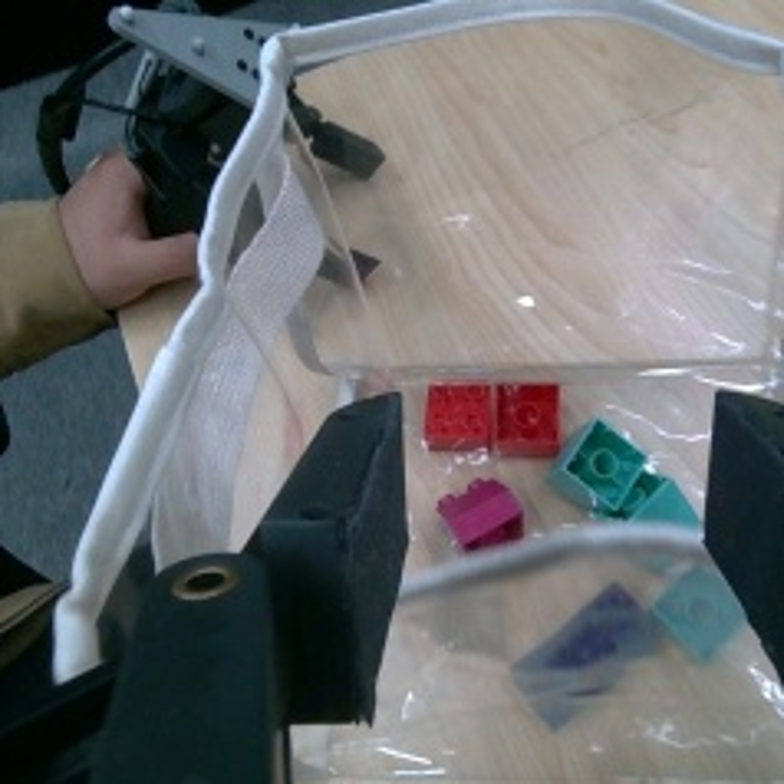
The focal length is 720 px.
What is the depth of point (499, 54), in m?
0.488
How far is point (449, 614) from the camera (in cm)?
32.9
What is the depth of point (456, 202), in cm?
43.4
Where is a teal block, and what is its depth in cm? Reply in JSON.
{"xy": [594, 469], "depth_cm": 33.0}
